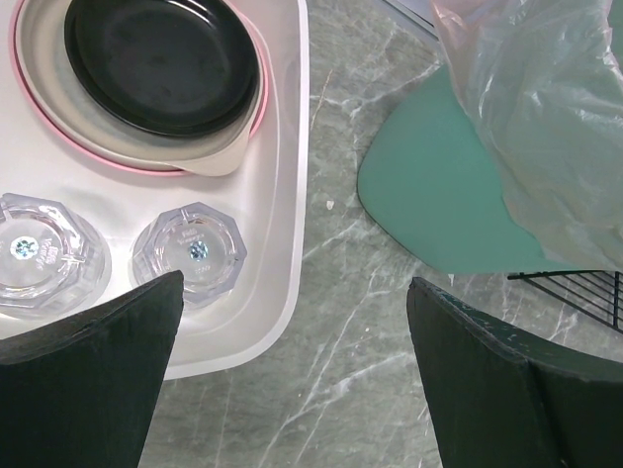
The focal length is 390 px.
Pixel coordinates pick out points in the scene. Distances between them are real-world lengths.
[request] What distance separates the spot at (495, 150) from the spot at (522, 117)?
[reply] about 0.031 m
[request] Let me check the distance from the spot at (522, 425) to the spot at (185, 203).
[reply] about 0.316 m
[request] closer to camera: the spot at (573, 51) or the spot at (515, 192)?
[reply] the spot at (573, 51)
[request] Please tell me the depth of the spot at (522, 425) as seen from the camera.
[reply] about 0.067 m
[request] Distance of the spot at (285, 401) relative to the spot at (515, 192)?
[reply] about 0.260 m
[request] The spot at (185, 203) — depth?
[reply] about 0.340 m
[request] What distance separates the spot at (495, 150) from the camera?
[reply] about 0.254 m
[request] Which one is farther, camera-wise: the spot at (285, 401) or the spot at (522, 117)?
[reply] the spot at (285, 401)
